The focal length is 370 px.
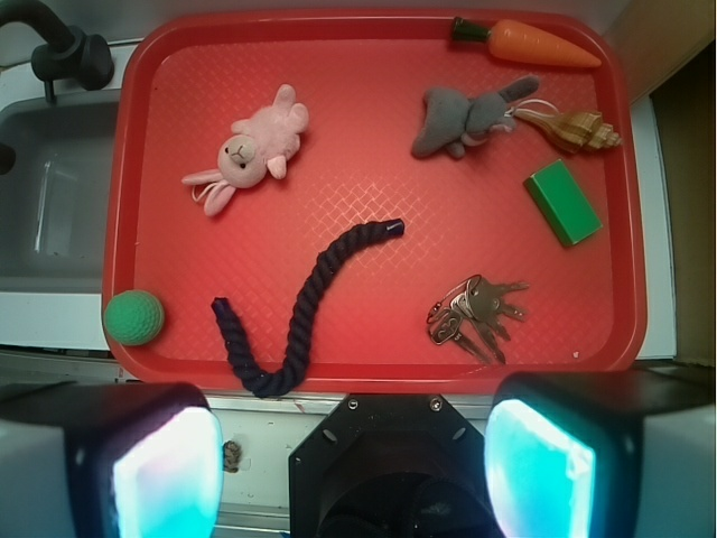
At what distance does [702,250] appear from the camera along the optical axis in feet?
0.845

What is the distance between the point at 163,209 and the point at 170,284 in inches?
2.46

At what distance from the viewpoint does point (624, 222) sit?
0.906 feet

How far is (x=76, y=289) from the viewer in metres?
0.310

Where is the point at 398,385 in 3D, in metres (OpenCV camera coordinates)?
(0.042, 0.081, 0.268)

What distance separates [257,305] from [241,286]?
20 mm

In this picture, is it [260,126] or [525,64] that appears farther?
[525,64]

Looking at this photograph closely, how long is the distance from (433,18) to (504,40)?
0.204ft

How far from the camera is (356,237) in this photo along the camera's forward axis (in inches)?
10.89

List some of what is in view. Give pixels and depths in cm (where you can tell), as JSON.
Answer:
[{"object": "green ball", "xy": [134, 316], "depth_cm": 26.9}, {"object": "dark blue rope", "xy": [303, 309]}, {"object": "tray", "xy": [371, 146], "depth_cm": 29.8}, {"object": "shell", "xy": [582, 132], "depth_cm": 27.3}, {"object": "silver keys", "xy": [473, 314], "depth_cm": 27.6}, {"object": "pink plush bunny", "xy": [252, 150], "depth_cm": 26.8}]

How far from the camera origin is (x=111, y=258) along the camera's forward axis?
0.942 ft

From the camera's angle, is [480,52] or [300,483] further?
[480,52]

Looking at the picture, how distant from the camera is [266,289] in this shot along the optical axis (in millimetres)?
290

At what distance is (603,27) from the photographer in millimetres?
294

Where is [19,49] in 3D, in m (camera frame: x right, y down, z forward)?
(-0.319, -0.223, 0.320)

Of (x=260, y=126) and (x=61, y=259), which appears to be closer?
(x=260, y=126)

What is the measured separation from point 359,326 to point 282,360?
64 millimetres

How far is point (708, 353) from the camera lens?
25.4cm
